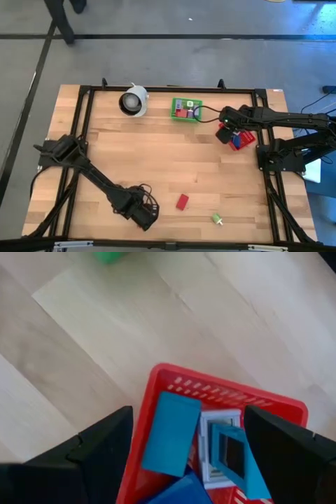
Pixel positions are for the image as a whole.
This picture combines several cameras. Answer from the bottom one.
<question>Where along the depth axis is the red basket @ column 227, row 388, counting from the camera? (Unit: cm) Leave out the unit.</question>
<answer>15.4</answer>
<question>Find the depth of point column 216, row 311. (Unit: cm) Leave out the unit.</question>
<answer>21.0</answer>
<question>Distance from point column 256, row 349 to point column 279, row 374? (Unit: cm) Leave out the unit.</question>
<answer>3.3</answer>
<question>Report the depth value at point column 328, row 270. (Unit: cm) Leave out the unit.</question>
<answer>23.2</answer>
